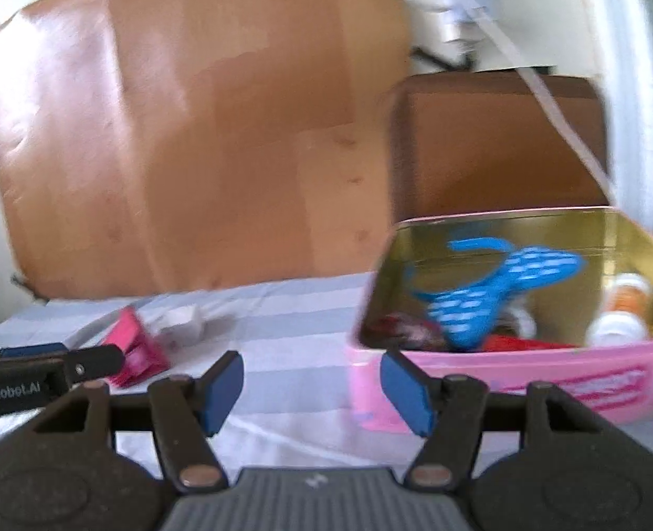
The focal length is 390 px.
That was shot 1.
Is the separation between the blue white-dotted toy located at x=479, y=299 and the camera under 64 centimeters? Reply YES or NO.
YES

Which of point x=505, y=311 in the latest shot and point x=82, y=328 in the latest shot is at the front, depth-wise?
That would be point x=505, y=311 in the latest shot.

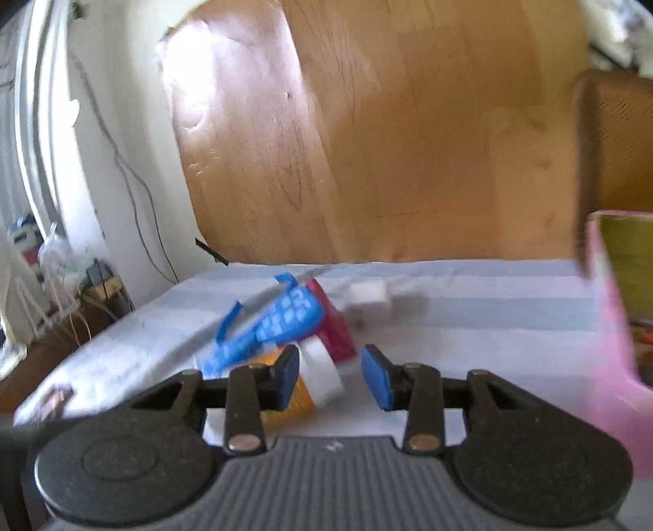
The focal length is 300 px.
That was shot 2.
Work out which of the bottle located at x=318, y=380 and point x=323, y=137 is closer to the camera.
The nearer one is the bottle located at x=318, y=380.

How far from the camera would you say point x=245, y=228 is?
It's about 55.0 centimeters away.

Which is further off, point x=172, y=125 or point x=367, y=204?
Looks like point x=172, y=125.

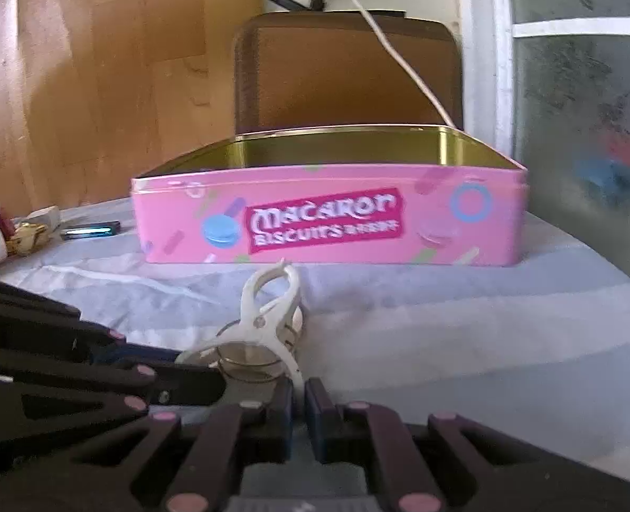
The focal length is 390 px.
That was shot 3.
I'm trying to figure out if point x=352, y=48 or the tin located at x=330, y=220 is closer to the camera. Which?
That's the tin located at x=330, y=220.

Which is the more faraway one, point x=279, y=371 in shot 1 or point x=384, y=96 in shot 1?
point x=384, y=96 in shot 1

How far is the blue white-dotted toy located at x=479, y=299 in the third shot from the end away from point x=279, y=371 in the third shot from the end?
Roughly 18.8 centimeters.

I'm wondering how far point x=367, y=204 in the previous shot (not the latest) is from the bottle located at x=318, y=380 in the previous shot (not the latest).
About 29.2 centimeters, straight-line.

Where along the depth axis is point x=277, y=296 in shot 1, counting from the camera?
The camera is 50.3 centimeters from point x=277, y=296 in shot 1.

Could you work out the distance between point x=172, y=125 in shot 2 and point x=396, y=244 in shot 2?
Looks like 50.8 centimeters.

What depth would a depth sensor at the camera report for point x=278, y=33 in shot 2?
Its depth is about 33.2 centimeters.

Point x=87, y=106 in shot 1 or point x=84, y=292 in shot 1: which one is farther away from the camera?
Farther: point x=84, y=292 in shot 1

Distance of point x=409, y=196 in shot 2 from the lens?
I'd estimate 39.4 centimeters.

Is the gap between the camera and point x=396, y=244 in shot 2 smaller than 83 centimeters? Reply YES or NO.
YES

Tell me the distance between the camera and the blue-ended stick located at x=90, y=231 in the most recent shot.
36.6 centimeters.

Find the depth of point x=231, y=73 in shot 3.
Somewhere near 52.9 centimeters.

